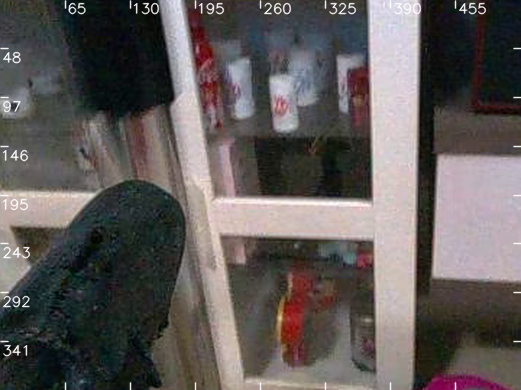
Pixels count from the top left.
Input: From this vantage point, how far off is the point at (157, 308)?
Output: Approximately 0.088 m.
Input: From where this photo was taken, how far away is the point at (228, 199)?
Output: Approximately 0.849 m.
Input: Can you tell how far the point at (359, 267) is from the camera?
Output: Approximately 0.894 m.
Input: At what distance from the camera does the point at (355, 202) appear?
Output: Approximately 0.812 m.
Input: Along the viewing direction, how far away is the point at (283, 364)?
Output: Approximately 1.029 m.
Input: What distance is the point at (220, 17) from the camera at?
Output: Approximately 0.763 m.
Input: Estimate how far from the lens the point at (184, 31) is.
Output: Approximately 0.754 m.
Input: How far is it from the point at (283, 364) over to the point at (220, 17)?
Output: Approximately 0.599 m.
